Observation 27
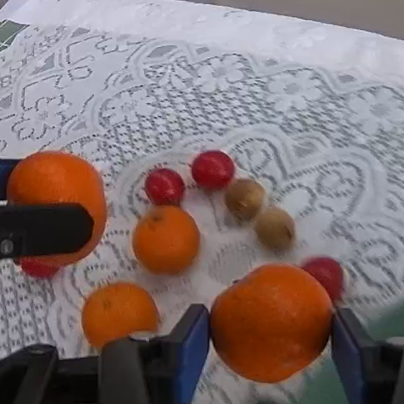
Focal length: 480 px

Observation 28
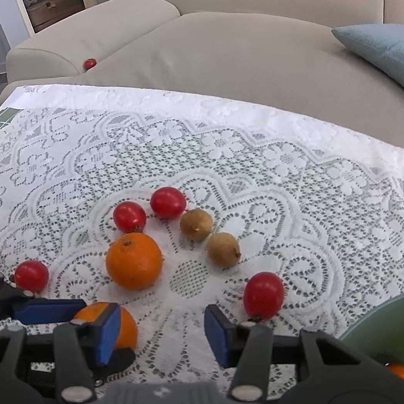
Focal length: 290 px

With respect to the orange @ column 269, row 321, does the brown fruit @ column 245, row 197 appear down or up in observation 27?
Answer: up
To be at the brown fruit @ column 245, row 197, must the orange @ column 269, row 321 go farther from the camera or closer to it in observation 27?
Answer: farther
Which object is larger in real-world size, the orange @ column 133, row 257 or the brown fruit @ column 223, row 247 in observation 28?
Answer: orange
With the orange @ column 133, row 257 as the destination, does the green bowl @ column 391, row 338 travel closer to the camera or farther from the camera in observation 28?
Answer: farther
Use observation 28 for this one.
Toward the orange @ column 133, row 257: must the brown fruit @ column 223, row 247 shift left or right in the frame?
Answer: left
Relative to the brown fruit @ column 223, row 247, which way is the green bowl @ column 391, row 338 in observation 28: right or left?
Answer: right
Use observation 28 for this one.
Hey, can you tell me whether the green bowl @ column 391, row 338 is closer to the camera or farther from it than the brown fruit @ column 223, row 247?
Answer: closer
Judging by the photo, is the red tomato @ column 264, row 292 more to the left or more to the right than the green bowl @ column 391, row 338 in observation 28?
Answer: left
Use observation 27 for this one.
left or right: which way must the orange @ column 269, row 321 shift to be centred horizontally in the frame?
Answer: left
